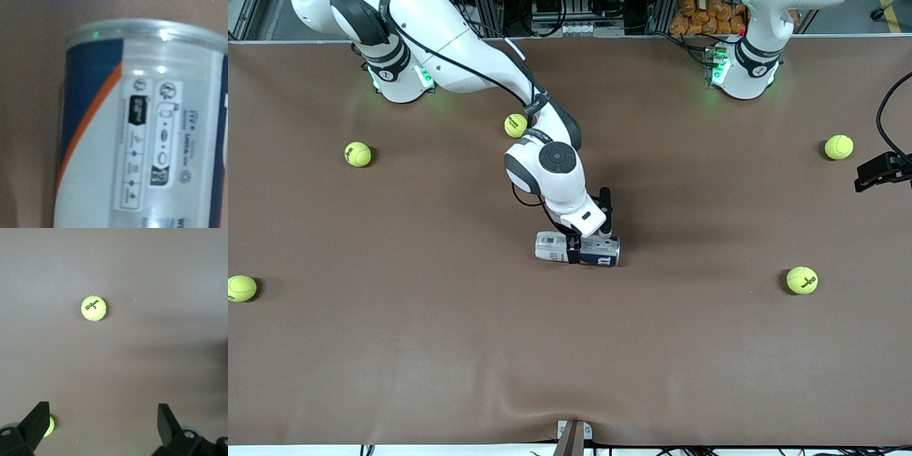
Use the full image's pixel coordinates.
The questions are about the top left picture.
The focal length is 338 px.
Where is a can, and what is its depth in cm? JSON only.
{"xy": [142, 205], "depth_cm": 12.0}
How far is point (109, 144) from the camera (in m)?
0.12
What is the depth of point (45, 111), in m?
0.18
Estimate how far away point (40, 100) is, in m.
0.18
